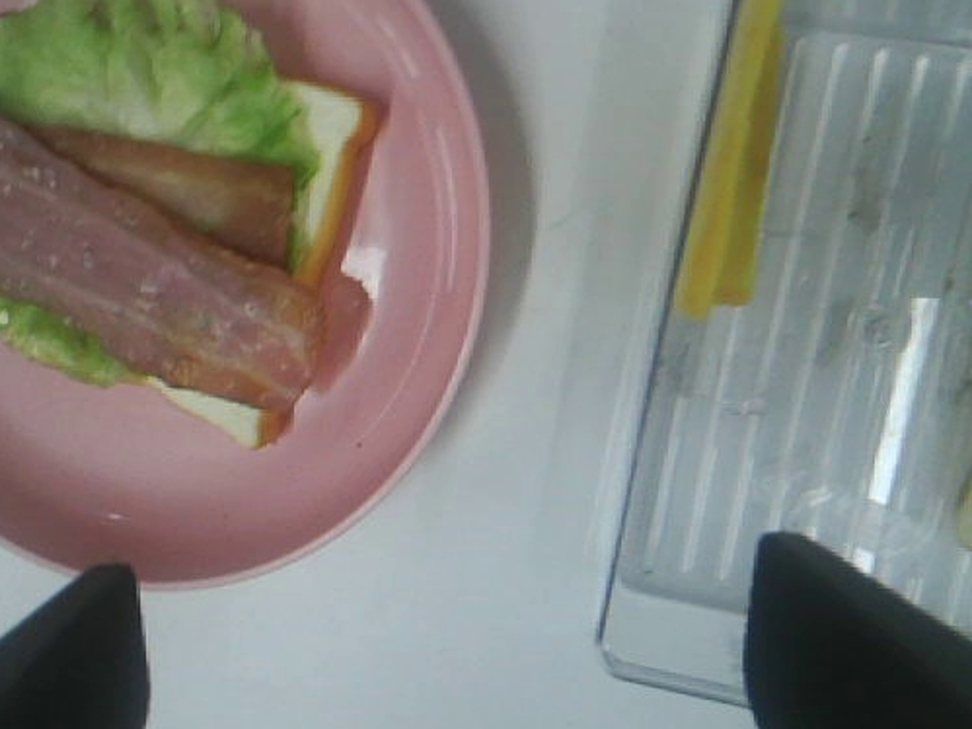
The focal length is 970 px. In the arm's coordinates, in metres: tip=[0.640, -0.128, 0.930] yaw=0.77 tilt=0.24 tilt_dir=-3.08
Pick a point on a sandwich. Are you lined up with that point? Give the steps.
Sandwich: at (112, 186)
Spot straight below the gripper: (521, 344)
Error right in the image ≈ -0.118 m
Error up in the image ≈ 0.046 m
Image right, in the arm's axes = (cos(yaw), sin(yaw)) = (cos(0.77), sin(0.77)) = (0.718, 0.696)
Image up, in the arm's axes = (-sin(yaw), cos(yaw)) = (-0.696, 0.718)
Move = error right · image right + error up · image up = -0.118 · (0.718, 0.696) + 0.046 · (-0.696, 0.718) = (-0.117, -0.049) m
Target = tip + move = (0.640, -0.128) + (-0.117, -0.049) = (0.523, -0.177) m
Length of the move = √((-0.117)² + (-0.049)²) = 0.127 m
Lined up (within 0.02 m)? 0.127 ≥ 0.02, so no
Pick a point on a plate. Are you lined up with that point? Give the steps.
Plate: at (82, 474)
Spot straight below the gripper: (521, 344)
Error right in the image ≈ -0.141 m
Error up in the image ≈ -0.047 m
Image right, in the arm's axes = (cos(yaw), sin(yaw)) = (cos(0.77), sin(0.77)) = (0.718, 0.696)
Image up, in the arm's axes = (-sin(yaw), cos(yaw)) = (-0.696, 0.718)
Move = error right · image right + error up · image up = -0.141 · (0.718, 0.696) + (-0.047) · (-0.696, 0.718) = (-0.069, -0.132) m
Target = tip + move = (0.640, -0.128) + (-0.069, -0.132) = (0.571, -0.260) m
Length of the move = √((-0.069)² + (-0.132)²) = 0.149 m
Lined up (within 0.02 m)? 0.149 ≥ 0.02, so no
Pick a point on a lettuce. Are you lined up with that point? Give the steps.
Lettuce: at (117, 51)
Spot straight below the gripper: (521, 344)
Error right in the image ≈ -0.118 m
Error up in the image ≈ 0.084 m
Image right, in the arm's axes = (cos(yaw), sin(yaw)) = (cos(0.77), sin(0.77)) = (0.718, 0.696)
Image up, in the arm's axes = (-sin(yaw), cos(yaw)) = (-0.696, 0.718)
Move = error right · image right + error up · image up = -0.118 · (0.718, 0.696) + 0.084 · (-0.696, 0.718) = (-0.143, -0.022) m
Target = tip + move = (0.640, -0.128) + (-0.143, -0.022) = (0.497, -0.150) m
Length of the move = √((-0.143)² + (-0.022)²) = 0.145 m
Lined up (within 0.02 m)? 0.145 ≥ 0.02, so no
